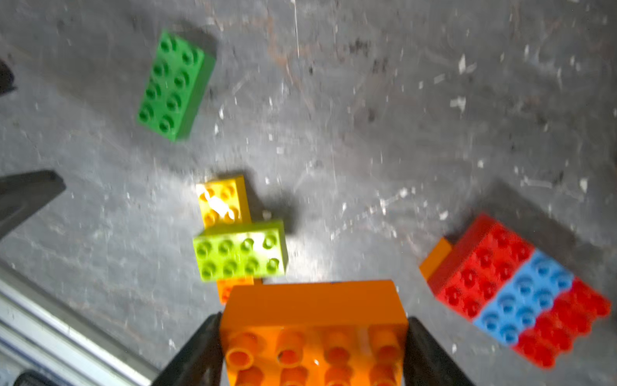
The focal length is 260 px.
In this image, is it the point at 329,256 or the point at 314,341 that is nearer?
the point at 314,341

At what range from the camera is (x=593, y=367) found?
228 mm

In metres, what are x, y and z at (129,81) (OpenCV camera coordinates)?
(-0.140, -0.082, 0.205)

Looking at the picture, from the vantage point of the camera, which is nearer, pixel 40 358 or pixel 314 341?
pixel 314 341

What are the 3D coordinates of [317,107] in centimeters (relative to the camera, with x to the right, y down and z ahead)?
(0.7, -6.1, 19.5)

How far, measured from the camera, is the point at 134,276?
25.1 centimetres

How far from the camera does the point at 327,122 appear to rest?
0.197 meters

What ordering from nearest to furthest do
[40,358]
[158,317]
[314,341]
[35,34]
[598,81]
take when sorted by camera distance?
[314,341]
[598,81]
[35,34]
[158,317]
[40,358]

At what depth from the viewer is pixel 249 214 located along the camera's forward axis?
0.722ft

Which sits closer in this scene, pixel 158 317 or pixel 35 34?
pixel 35 34

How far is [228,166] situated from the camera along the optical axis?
8.46 inches

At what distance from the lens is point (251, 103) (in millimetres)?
200

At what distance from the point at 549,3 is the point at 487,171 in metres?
0.109

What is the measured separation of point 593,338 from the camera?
22.1 cm

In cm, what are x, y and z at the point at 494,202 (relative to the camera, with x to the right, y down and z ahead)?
(14.7, 0.7, 20.0)

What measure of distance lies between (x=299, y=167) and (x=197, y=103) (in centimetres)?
9.0

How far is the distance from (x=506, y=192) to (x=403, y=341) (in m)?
0.171

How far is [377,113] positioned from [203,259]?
16.2cm

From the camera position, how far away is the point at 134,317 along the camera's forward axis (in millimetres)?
263

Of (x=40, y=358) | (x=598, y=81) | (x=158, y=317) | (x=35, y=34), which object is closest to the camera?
(x=598, y=81)

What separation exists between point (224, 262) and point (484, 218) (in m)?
0.187

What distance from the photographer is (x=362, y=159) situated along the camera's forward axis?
0.202 metres

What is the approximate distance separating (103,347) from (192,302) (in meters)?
0.112
